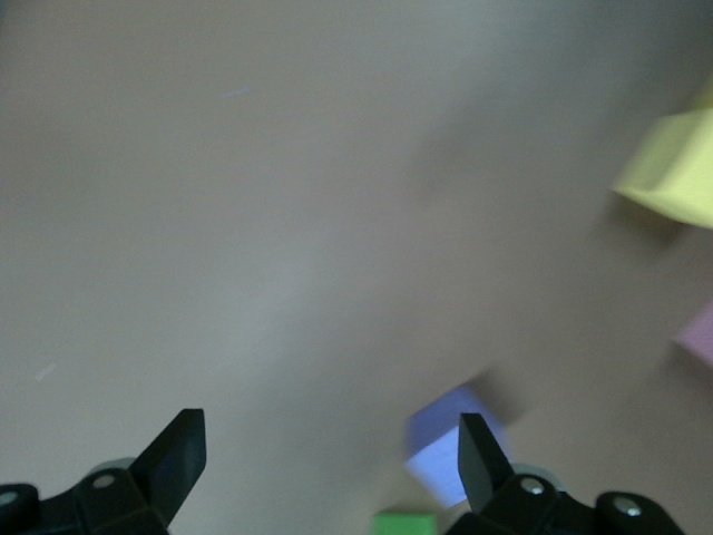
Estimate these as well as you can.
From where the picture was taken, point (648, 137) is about 0.333 m away.
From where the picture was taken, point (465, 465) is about 0.141 m away.
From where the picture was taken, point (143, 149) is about 0.387 m away.
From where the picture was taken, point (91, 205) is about 0.408 m away.
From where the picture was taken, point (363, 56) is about 0.344 m away.
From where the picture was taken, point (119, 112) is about 0.382 m away.
